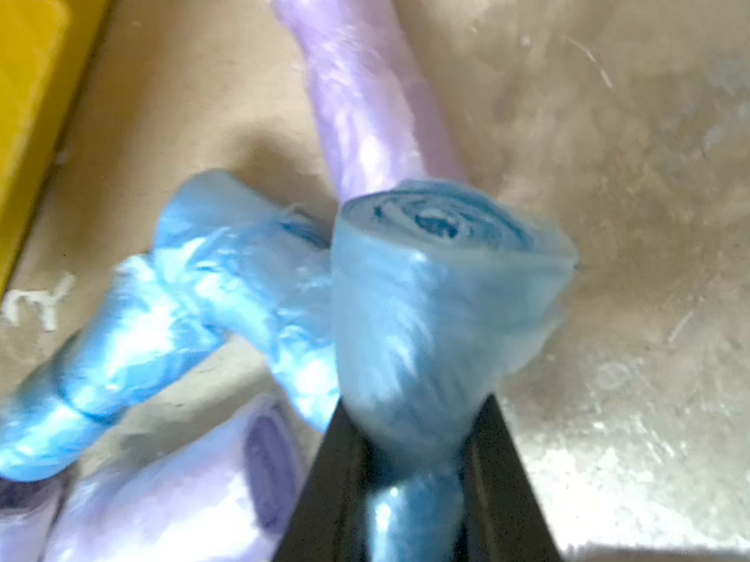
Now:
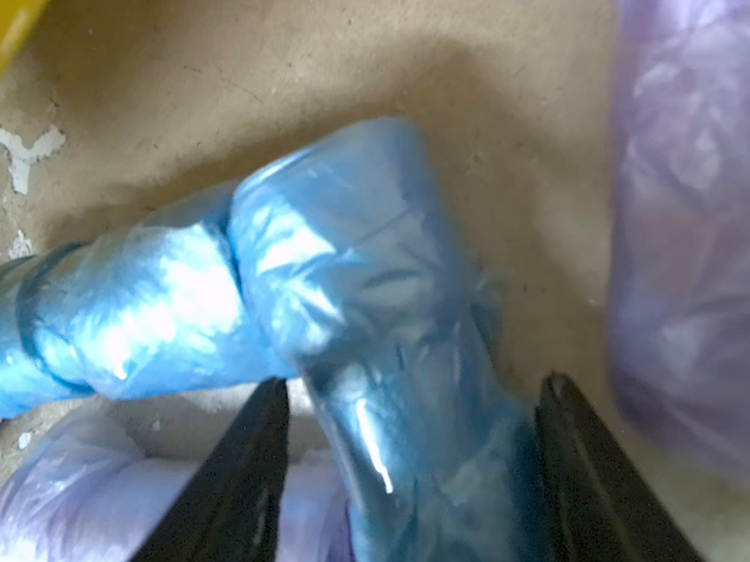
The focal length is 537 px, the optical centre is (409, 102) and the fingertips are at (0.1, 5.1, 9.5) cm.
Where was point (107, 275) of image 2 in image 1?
[99, 316]
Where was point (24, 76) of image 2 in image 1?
[43, 246]
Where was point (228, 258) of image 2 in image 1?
[160, 280]
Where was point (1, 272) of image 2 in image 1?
[40, 365]
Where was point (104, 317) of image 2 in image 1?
[103, 344]
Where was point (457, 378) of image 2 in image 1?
[281, 252]
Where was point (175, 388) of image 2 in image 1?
[151, 384]
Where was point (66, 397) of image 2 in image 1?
[93, 435]
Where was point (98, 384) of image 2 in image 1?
[110, 405]
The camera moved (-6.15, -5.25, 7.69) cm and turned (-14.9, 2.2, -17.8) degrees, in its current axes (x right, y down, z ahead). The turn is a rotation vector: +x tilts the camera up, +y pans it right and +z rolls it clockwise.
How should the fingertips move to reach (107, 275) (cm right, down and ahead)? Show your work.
Match in image 1: (99, 316)
Lens distortion: small
Without the rotation = (99, 316) rotated by (14.9, -2.2, 17.8) degrees = (57, 68)
Parallax in y = 68 - 275 = -207 px
Pixels from centre = 68 - 102 = -34 px
Depth = (focal length · move down - pixels from centre · move ahead) / parallax = (537 · (-5.25) - (-34) · 7.69) / (-207) = (-2819.25 - (-261.46)) / (-207) = -2557.79 / (-207) = 12.4 cm
Right of the camera ≈ -7.0 cm
Down from the camera ≈ 3.7 cm
Offset = (right, down, depth) - fingertips = (-7.0, 3.7, 12.4) - (0.1, 5.1, 9.5) = (-7.1, -1.4, 2.9) cm
Between the fingers? no
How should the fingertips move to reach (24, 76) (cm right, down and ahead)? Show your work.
Match in image 1: (43, 246)
Lens distortion: small, but non-square pixels can throw off triangulation
Depth by eye ≈ 18.1 cm
Right of the camera = (x - centre x) · depth / focal length = (24 - 409) · 18.1 / 537 = -13.0 cm
Down from the camera = (y - centre y) · depth / focal length = (76 - 102) · 18.1 / 537 = -0.9 cm
Offset = (right, down, depth) - fingertips = (-13.0, -0.9, 18.1) - (0.1, 5.1, 9.5) = (-13.1, -6.0, 8.6) cm
Between the fingers? no
